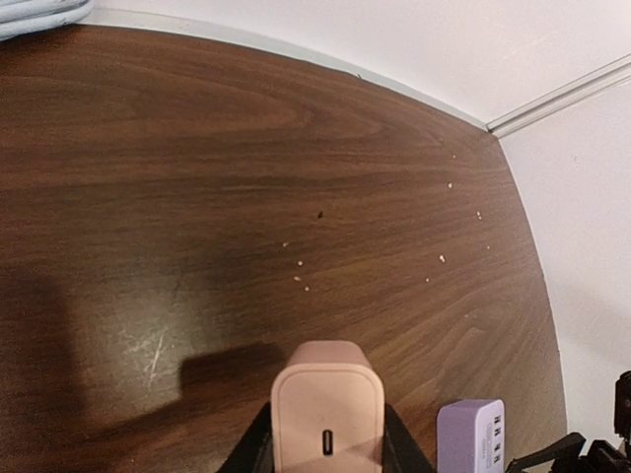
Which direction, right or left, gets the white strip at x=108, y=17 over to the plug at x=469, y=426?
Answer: right
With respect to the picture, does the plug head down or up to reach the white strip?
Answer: up
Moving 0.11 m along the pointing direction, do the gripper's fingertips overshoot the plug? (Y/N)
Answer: Y
